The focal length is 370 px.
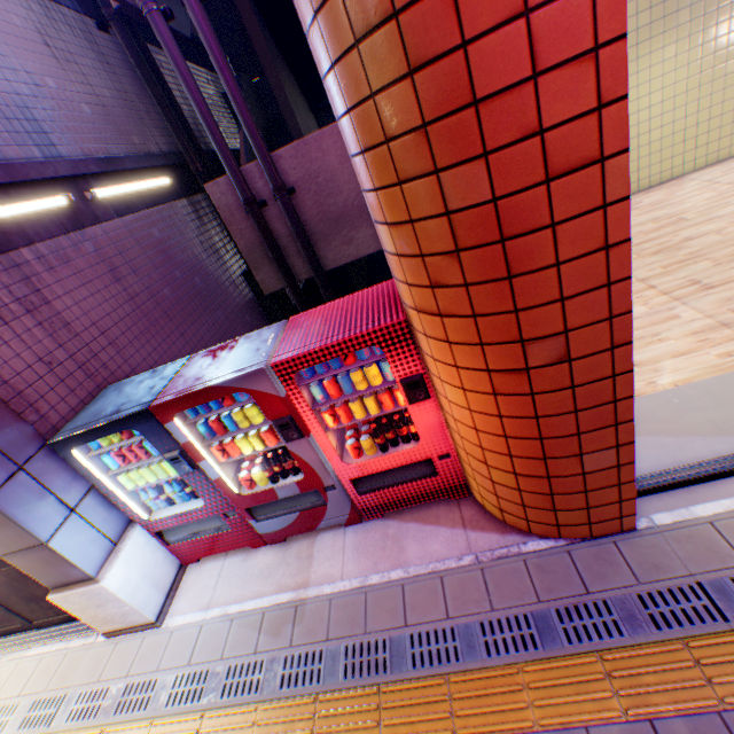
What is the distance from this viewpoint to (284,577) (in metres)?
3.69

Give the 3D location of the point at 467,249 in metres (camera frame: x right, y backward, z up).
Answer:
(0.51, -1.86, 0.60)

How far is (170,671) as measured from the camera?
3340mm

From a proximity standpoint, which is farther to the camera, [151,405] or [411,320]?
[151,405]

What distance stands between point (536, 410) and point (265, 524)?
298cm

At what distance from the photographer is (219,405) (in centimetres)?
325

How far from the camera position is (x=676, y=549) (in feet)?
8.76

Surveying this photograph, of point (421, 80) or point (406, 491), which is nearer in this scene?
point (421, 80)

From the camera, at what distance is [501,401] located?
7.80 ft

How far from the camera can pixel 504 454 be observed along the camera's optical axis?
106 inches

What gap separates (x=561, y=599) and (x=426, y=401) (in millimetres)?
1727

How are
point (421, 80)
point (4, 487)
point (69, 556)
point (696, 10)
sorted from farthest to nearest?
point (696, 10) > point (69, 556) > point (4, 487) > point (421, 80)

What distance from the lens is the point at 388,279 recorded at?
1008 cm

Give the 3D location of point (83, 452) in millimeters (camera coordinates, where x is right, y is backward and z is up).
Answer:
(-2707, -3500, -815)

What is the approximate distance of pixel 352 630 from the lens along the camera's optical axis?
10.00 ft

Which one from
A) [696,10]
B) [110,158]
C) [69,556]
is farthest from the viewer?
[696,10]

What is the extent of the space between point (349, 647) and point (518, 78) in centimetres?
378

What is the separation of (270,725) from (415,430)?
8.06ft

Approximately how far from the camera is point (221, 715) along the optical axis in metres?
2.89

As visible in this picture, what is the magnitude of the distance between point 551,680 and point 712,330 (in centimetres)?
417

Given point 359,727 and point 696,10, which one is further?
point 696,10

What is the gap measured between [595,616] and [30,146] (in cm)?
721

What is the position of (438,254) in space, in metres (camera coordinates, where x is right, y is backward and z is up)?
(0.38, -1.97, 0.61)
